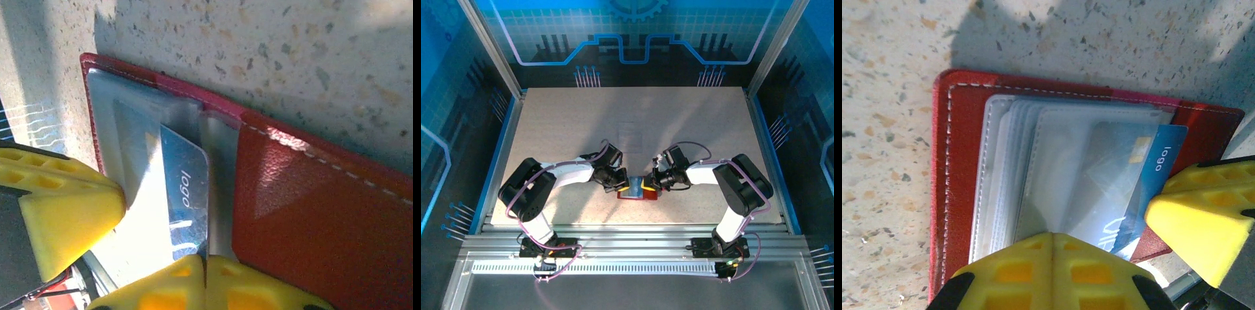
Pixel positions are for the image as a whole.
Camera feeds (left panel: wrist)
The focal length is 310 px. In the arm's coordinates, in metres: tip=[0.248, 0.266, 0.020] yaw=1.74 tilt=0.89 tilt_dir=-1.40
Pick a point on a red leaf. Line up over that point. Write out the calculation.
Red leaf: at (328, 216)
Where the gripper would land: (237, 251)
Error right in the picture ~ 0.031 m
Error up in the picture ~ 0.036 m
Picture right, in the arm's axes = (cos(yaw), sin(yaw)) = (cos(1.74), sin(1.74)) = (-0.168, 0.986)
Picture up, in the arm's axes = (-sin(yaw), cos(yaw)) = (-0.986, -0.168)
Move = error right * picture right + error up * picture up = 0.031 * (-0.168, 0.986) + 0.036 * (-0.986, -0.168) = (-0.041, 0.025) m
New position = tip + move = (0.248, 0.266) + (-0.041, 0.025) = (0.207, 0.291) m
Length of the move = sqrt((-0.041)**2 + 0.025**2) = 0.048 m
Lined up before moving (within 0.02 m)? 0.048 >= 0.02, so no
